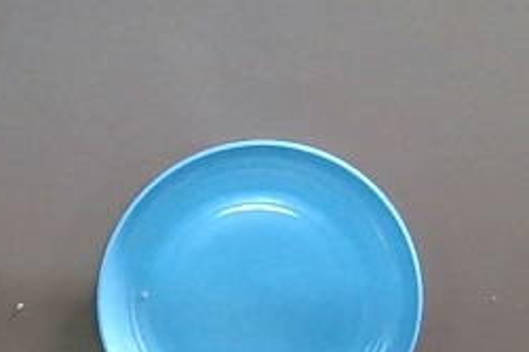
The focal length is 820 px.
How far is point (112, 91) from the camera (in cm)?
50.3
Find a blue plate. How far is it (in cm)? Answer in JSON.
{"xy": [260, 275], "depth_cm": 51.4}
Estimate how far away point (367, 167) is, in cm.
51.0
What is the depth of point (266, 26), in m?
0.496
